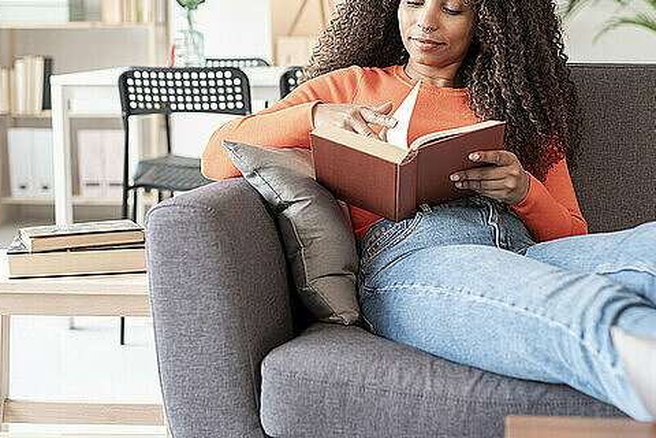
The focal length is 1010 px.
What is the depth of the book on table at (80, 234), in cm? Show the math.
Edges: (18, 241), (143, 231)
Actual size ≈ 23.4 cm
Size in the image = √((143 − 18)² + (241 − 231)²) = 125 px
Distance = focal length × actual size / size in the image = 1010 × 23.4 / 125 = 189.1 cm
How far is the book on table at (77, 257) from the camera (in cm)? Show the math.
Edges: (7, 259), (146, 259)
Actual size ≈ 25.4 cm
Size in the image = 146 − 7 = 139 px
Distance = focal length × actual size / size in the image = 1010 × 25.4 / 139 = 184.6 cm
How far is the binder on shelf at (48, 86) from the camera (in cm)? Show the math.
Edges: (48, 56), (46, 110)
Actual size ≈ 25.3 cm
Size in the image = √((48 − 46)² + (110 − 56)²) = 54 px
Distance = focal length × actual size / size in the image = 1010 × 25.3 / 54 = 473.2 cm
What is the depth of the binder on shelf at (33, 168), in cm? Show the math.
Edges: (29, 127), (31, 200)
Actual size ≈ 34.5 cm
Size in the image = √((31 − 29)² + (200 − 127)²) = 73 px
Distance = focal length × actual size / size in the image = 1010 × 34.5 / 73 = 477.3 cm
